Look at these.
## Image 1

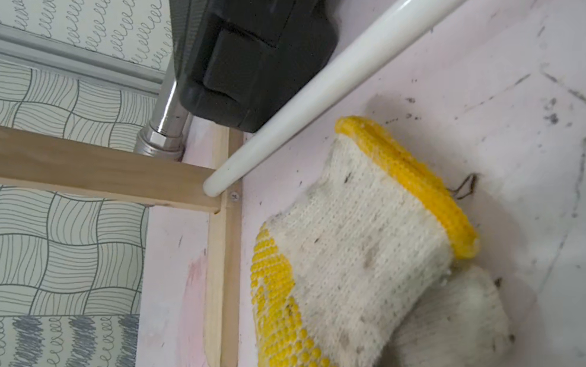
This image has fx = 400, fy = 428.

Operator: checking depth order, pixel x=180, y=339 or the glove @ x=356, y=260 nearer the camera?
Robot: the glove @ x=356, y=260
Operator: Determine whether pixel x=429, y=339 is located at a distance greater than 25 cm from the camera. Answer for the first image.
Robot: no
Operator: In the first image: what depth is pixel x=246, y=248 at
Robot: 27.5 cm
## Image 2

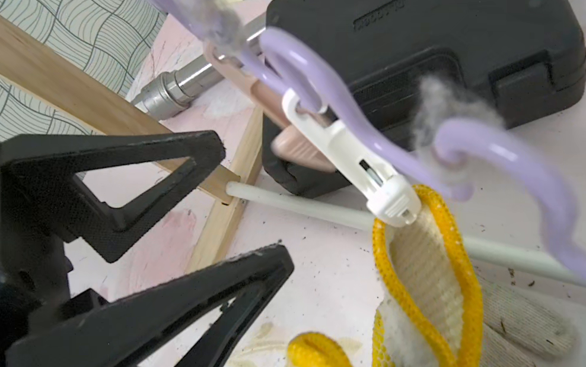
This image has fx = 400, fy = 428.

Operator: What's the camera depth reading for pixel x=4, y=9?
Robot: 57.1 cm
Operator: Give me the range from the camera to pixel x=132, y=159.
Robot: 18.2 cm
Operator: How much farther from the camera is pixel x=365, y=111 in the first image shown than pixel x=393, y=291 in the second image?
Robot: 3.2 cm
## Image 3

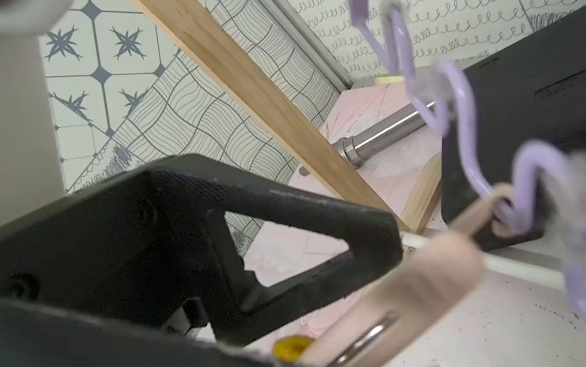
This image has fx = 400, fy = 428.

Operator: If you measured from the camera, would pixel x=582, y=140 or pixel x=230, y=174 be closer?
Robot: pixel x=230, y=174
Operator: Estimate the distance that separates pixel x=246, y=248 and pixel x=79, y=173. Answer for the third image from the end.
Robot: 10.5 cm
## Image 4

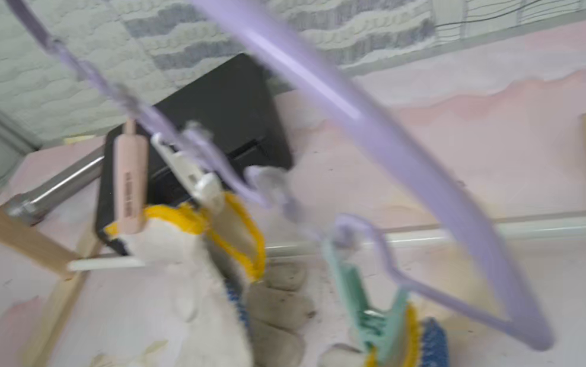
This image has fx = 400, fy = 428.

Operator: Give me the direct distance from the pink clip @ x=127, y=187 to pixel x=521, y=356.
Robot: 29.8 cm
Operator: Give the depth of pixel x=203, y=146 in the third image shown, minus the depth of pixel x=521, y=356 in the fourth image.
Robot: 42.1 cm
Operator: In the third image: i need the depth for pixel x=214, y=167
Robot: 13.4 cm
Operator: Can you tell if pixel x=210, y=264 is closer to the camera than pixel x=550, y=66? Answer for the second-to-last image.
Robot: yes
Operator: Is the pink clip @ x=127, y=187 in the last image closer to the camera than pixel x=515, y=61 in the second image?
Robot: no
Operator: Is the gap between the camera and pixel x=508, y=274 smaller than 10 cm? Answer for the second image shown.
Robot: no
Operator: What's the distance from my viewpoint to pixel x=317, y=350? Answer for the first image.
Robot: 14.0 cm
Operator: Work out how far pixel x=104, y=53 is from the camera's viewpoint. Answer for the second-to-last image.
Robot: 60.5 cm
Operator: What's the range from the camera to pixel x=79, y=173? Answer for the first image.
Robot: 25.0 cm
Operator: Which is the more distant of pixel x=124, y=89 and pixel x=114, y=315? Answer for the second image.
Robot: pixel x=124, y=89
